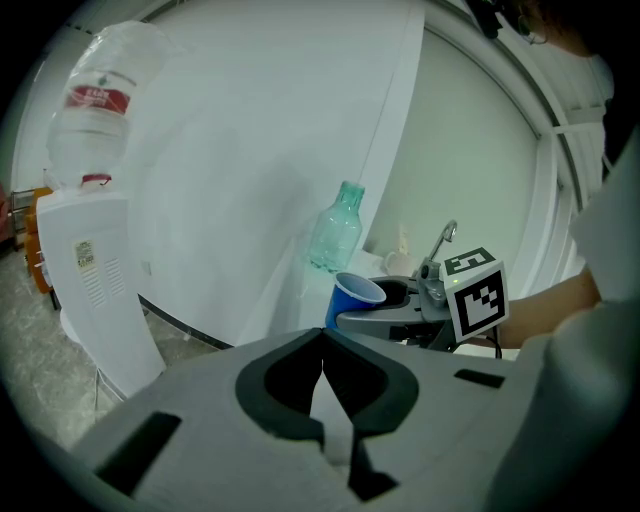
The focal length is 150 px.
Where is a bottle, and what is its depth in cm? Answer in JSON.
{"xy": [338, 226], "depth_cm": 37.7}
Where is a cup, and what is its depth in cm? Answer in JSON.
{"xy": [361, 288], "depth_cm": 21.1}
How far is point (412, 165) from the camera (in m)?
0.591
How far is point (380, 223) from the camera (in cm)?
66.6
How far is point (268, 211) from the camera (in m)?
0.508
